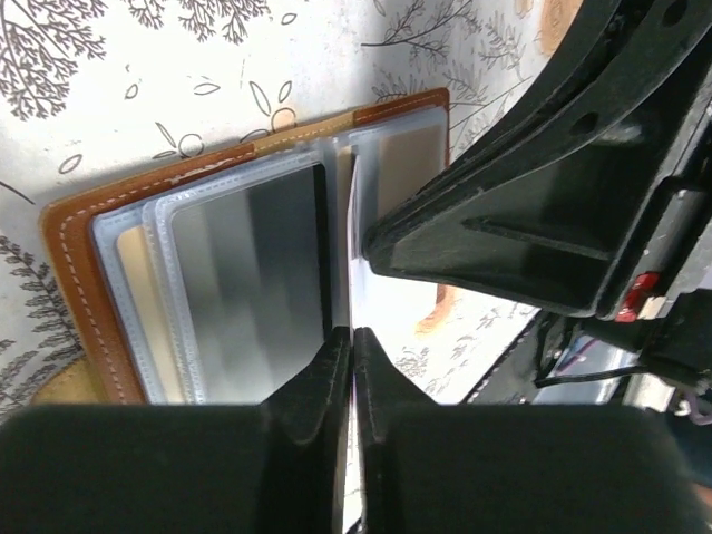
### As seen in the photo, which lies farther from the camera: pixel column 618, row 292 or pixel column 415, row 367?
Pixel column 415, row 367 is farther.

### Taking 49 mm as the threshold, is pixel column 65, row 173 beyond it from the camera?
yes

### what depth is pixel column 659, row 217 at
(in mm) Roughly is fine.
It's roughly 139 mm from the lens.

### what depth is pixel column 483, row 506 at
(in mm) Roughly is fine.
About 29 mm.

### Tell me the distance between the camera and pixel column 489, row 241. (in mm) Roughly is fine.
159 mm or so.

### Along the viewing direction, how far away is pixel column 128, row 54? (in mm) Roughly is fine.
Somewhere near 107 mm.

### Measure pixel column 618, row 292 to pixel column 128, row 54, straight line. (in mm) Roughly is fine.
154 mm

